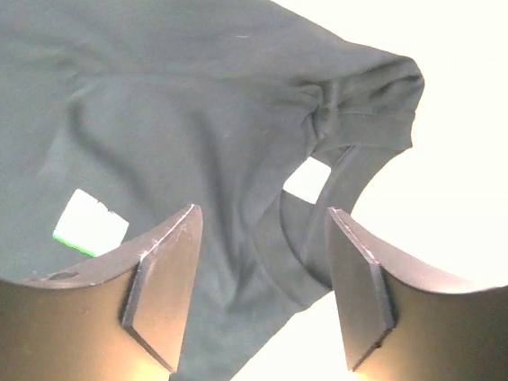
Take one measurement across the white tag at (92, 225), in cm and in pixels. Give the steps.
Real size ≈ 4.2 cm
Opposite edges: (79, 250), (104, 205)
Apparent size = √((104 - 79)² + (250 - 205)²) = 51 px
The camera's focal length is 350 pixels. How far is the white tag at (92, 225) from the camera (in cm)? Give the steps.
Depth = focal length × real size / apparent size = 350 × 4.2 / 51 = 28.8 cm
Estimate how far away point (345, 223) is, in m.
0.120
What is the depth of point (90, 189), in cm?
27.7
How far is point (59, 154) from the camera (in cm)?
27.4
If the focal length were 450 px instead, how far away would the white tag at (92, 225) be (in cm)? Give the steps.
Depth = focal length × real size / apparent size = 450 × 4.2 / 51 = 37.1 cm
